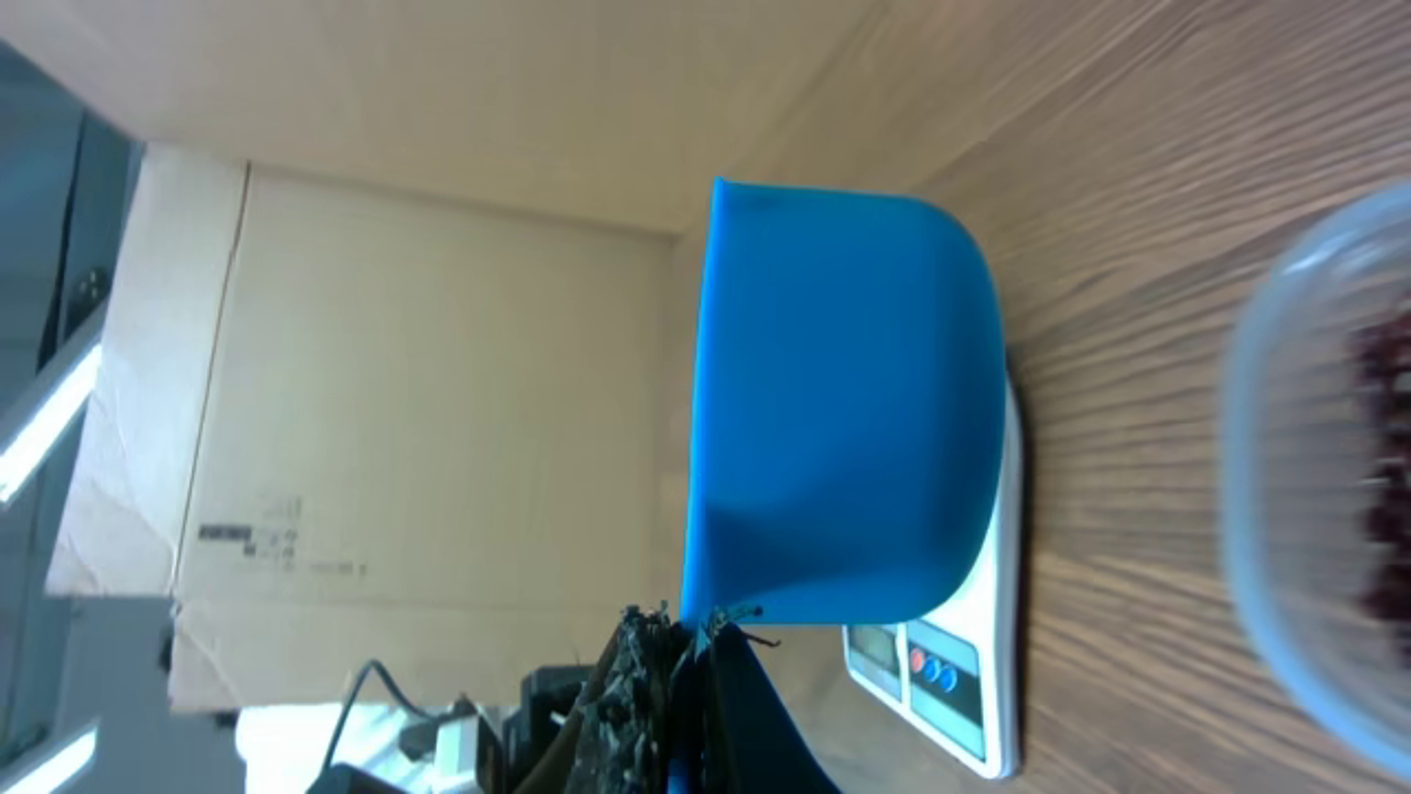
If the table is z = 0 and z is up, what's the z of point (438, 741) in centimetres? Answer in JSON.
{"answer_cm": 25.9}
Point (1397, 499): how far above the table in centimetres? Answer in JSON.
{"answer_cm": 4.3}
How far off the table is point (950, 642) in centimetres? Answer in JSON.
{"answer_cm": 2.1}
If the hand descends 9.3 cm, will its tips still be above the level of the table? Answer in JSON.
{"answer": true}
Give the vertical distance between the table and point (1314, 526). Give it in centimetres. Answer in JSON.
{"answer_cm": 6.1}
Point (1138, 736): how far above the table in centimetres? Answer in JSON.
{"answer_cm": 0.0}
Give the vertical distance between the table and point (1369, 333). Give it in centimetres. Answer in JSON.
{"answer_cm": 5.8}
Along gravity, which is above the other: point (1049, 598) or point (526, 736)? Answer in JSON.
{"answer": "point (526, 736)"}
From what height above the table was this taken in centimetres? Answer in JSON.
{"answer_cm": 23.9}
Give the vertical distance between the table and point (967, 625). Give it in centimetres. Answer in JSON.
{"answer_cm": 2.2}
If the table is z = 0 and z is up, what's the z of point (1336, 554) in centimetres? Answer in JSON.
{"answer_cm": 5.7}
